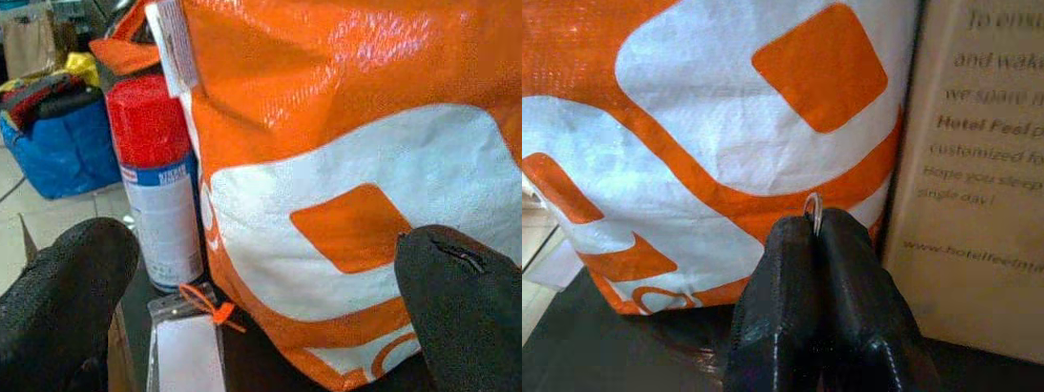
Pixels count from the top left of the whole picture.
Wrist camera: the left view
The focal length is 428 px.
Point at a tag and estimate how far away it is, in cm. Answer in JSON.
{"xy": [188, 360], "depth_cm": 36.7}
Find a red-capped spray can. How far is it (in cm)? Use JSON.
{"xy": [158, 187], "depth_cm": 33.8}
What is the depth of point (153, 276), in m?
0.420
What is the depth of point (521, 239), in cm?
28.5
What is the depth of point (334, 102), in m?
0.203
